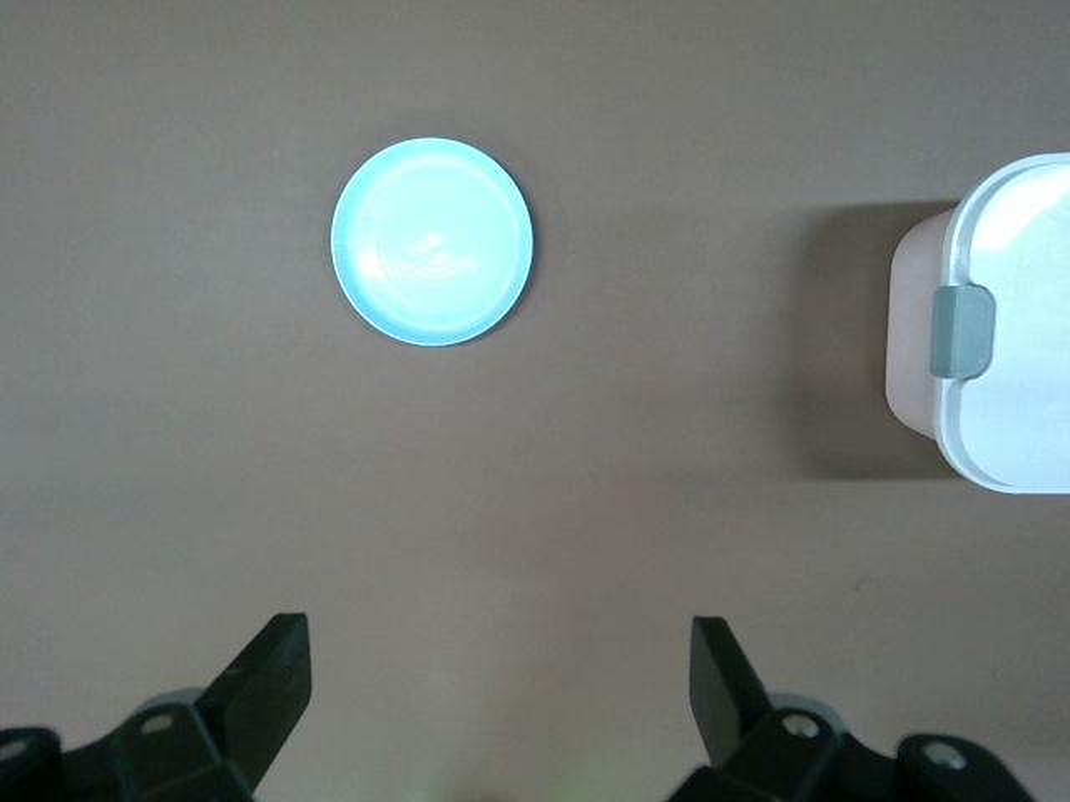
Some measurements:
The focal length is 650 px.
The width of the light blue plate is 186 mm.
Measured point to point, the white lidded box at [1003, 319] and the light blue plate at [432, 243] are 456 mm apart.
